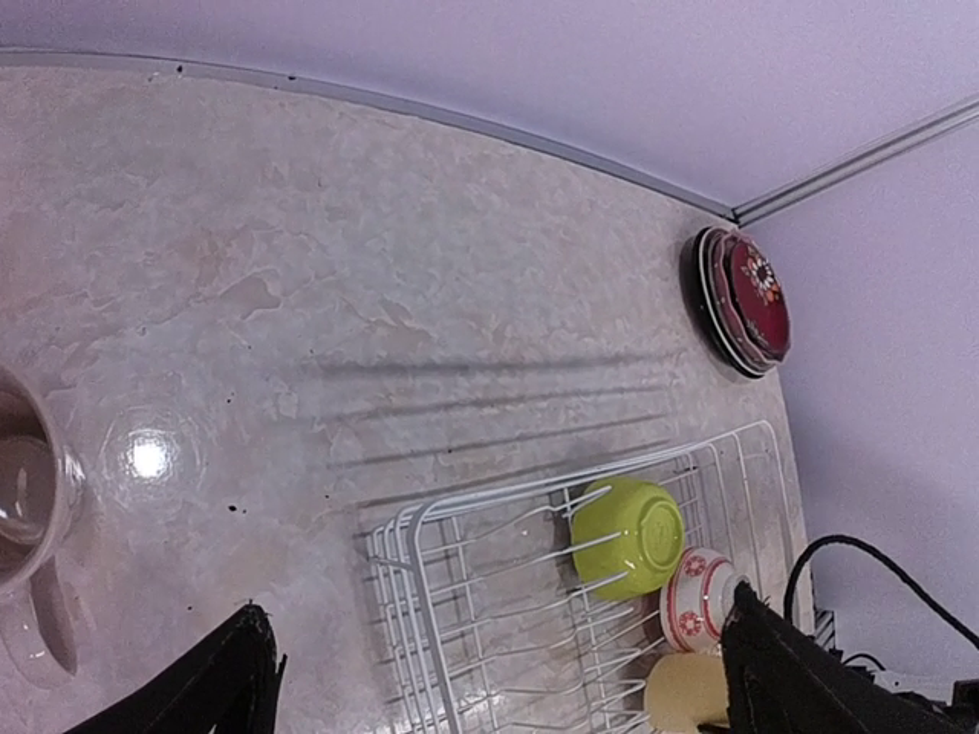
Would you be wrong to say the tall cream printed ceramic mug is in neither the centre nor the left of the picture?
yes
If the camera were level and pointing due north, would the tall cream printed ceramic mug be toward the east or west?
west
